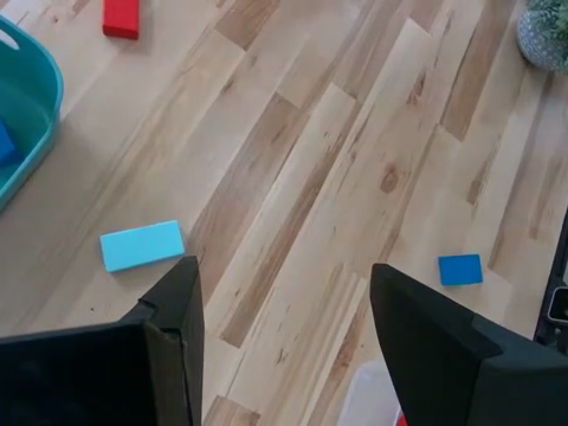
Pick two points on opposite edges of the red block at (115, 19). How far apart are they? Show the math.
Physical size ≈ 2.8 cm
Edge pixels: (103, 19), (137, 20)
Apparent size = √((137 - 103)² + (20 - 19)²) = 34 px
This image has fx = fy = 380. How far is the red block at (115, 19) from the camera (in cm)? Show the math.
Depth = focal length × physical size / apparent size = 380 × 2.8 / 34 = 31.3 cm
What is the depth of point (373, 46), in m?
0.438
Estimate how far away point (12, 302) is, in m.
0.282
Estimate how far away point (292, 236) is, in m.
0.368
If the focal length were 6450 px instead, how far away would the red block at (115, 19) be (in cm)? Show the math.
Depth = focal length × physical size / apparent size = 6450 × 2.8 / 34 = 531.2 cm
